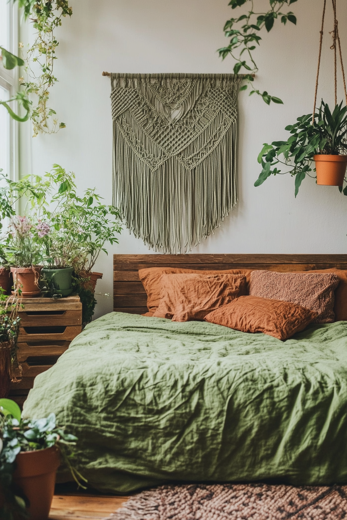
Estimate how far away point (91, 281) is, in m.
2.82
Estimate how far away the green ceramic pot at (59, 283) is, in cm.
251.8
